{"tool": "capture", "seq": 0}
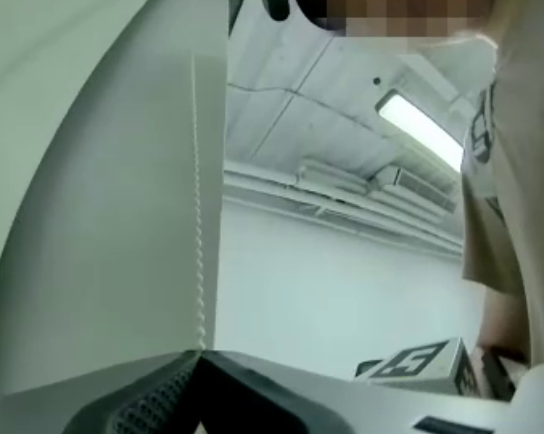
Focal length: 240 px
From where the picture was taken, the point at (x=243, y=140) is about 2.2 m away.
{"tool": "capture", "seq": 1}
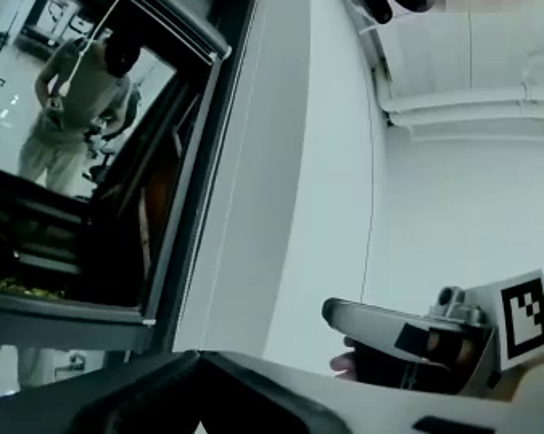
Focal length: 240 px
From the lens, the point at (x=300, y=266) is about 0.5 m away.
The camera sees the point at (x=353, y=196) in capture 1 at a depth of 0.8 m.
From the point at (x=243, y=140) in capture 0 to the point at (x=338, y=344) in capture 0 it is 2.1 m.
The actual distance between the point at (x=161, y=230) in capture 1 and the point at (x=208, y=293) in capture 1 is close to 0.2 m.
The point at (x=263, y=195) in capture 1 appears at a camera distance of 0.5 m.
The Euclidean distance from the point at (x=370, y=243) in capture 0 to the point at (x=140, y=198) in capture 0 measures 3.2 m.
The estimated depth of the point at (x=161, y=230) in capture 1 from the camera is 0.5 m.
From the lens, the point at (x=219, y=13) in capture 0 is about 0.6 m away.
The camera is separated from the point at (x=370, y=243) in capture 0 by 3.1 m.
